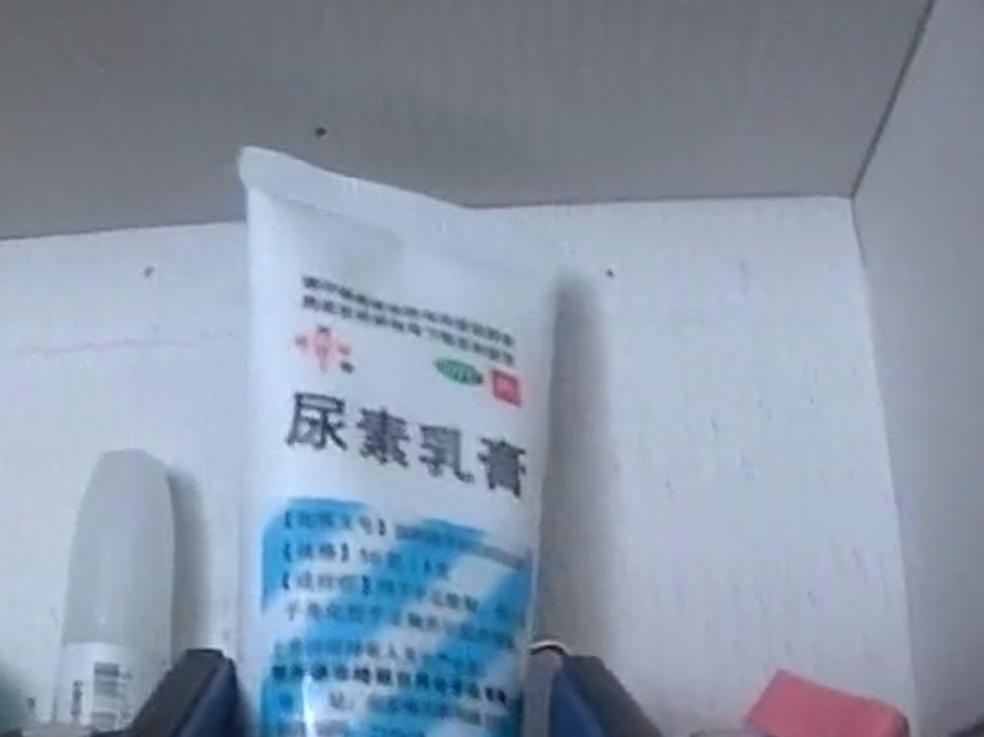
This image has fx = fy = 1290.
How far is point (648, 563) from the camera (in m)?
0.20
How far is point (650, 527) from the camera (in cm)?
20.7
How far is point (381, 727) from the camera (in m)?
0.14
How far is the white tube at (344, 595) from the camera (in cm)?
15.2
